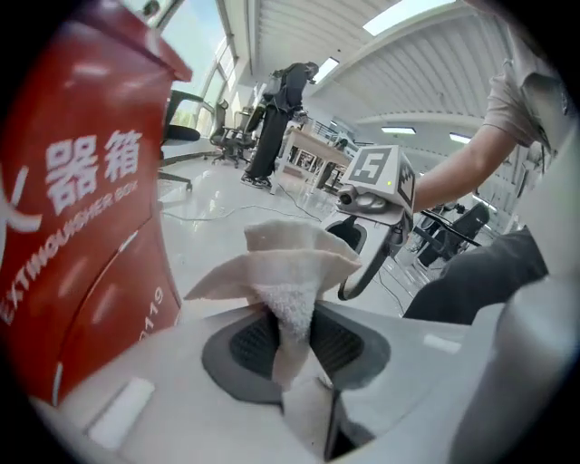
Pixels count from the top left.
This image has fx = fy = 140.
Need depth of the point at (287,212) from the camera. Measure in millimetres. A rough figure will do.
Answer:
1266 mm
Distance from camera to the point at (216,205) minus distance to the point at (189,255): what is it? Measure in millimetres. A rough figure will do.
Answer:
411 mm
How far does the point at (362,276) sit from the point at (183,205)? Measure in millimetres. A rough figure will do.
Answer:
1010 mm
From the viewpoint of this shot, is the point at (183,205) under 2000 mm away? (Y/N)
Answer:
Y
Guess how far the point at (219,186) is from the lens. Measure in millimetres. A rough figure will do.
Answer:
1233 mm
How far off is the point at (362,276) from whoever took this picture? Measure in millimetres. A rough figure will do.
Answer:
133 mm
Is the point at (246,212) nearer than 690 mm to the camera or not? (Y/N)
Answer:
N
